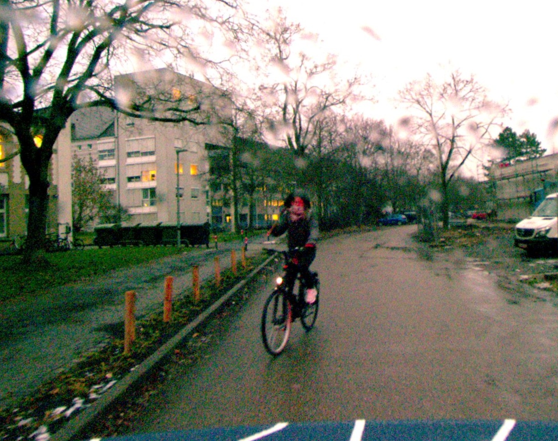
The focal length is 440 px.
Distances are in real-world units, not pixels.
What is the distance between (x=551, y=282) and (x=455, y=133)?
66.7ft

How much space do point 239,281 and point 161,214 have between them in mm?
47899

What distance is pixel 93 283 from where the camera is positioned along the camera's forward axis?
12.1 m

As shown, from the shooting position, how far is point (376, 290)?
10.00 m

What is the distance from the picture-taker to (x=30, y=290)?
11349mm

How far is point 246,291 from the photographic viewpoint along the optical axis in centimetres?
994

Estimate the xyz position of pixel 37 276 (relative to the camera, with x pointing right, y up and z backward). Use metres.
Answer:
(-6.16, -1.45, -13.35)

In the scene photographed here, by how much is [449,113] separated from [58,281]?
23657 millimetres

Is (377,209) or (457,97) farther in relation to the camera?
(377,209)

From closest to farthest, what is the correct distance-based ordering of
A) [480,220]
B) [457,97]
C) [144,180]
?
[457,97] < [480,220] < [144,180]

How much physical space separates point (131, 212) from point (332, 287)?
51790 millimetres

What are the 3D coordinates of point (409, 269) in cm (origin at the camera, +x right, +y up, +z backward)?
(419, -154, -1341)

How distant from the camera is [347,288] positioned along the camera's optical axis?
1011cm

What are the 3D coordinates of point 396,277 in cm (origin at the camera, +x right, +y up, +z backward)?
(337, -158, -1201)

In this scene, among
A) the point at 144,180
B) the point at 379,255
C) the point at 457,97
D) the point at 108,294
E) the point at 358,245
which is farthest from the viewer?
the point at 144,180

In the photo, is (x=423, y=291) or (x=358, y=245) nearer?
(x=423, y=291)

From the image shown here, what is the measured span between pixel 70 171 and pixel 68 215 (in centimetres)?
260

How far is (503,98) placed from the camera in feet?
80.5

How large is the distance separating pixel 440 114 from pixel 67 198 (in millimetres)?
23014

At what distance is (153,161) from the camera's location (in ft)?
187

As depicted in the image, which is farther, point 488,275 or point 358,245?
point 358,245

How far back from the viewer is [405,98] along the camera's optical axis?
86.7 ft

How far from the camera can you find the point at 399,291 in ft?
31.3
